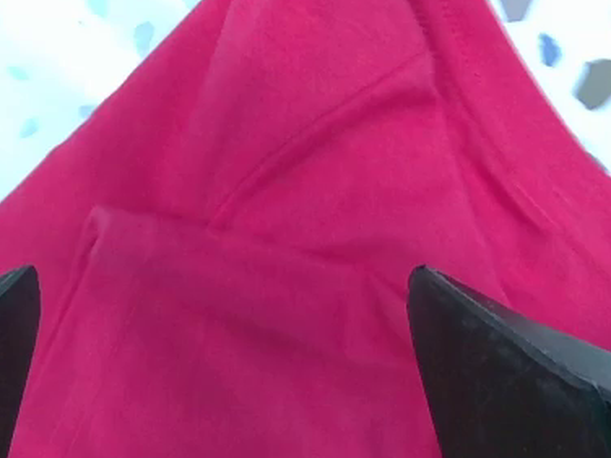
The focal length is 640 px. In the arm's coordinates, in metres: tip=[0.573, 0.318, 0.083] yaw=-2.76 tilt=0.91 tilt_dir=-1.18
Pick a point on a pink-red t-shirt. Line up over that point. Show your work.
Pink-red t-shirt: at (338, 127)
Where the gripper would land: (223, 268)
Error right in the image ≈ 0.038 m
Error up in the image ≈ 0.046 m
Image right, in the arm's axes = (cos(yaw), sin(yaw)) = (cos(-2.76), sin(-2.76)) = (-0.928, -0.372)
Image up, in the arm's axes = (-sin(yaw), cos(yaw)) = (0.372, -0.928)
Move = error right * image right + error up * image up = 0.038 * (-0.928, -0.372) + 0.046 * (0.372, -0.928) = (-0.018, -0.057) m
Target = tip + move = (0.573, 0.318) + (-0.018, -0.057) = (0.555, 0.261) m
Distance to move = sqrt((-0.018)^2 + (-0.057)^2) = 0.060 m
Lined up to begin with (within 0.02 m)? 0.060 >= 0.02, so no
